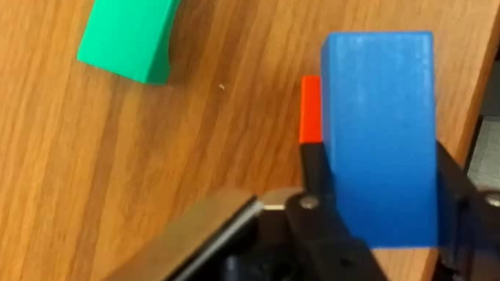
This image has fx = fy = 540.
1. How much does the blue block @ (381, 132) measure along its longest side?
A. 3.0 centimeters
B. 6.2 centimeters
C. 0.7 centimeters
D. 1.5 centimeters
B. 6.2 centimeters
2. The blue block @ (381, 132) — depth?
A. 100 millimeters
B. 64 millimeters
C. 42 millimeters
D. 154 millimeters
D. 154 millimeters
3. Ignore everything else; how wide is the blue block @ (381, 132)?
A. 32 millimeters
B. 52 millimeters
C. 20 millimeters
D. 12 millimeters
A. 32 millimeters
